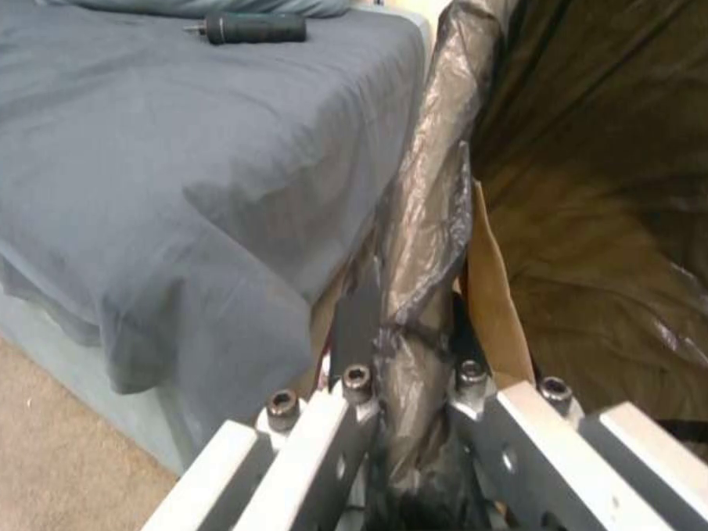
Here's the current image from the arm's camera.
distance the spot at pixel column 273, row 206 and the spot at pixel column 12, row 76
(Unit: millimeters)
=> 378 mm
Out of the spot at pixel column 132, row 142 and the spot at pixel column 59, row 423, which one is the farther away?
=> the spot at pixel column 59, row 423
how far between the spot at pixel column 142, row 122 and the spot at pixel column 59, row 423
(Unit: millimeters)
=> 341 mm
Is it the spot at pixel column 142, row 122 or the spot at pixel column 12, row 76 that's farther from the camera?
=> the spot at pixel column 12, row 76
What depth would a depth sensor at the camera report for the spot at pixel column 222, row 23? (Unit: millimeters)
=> 638 mm
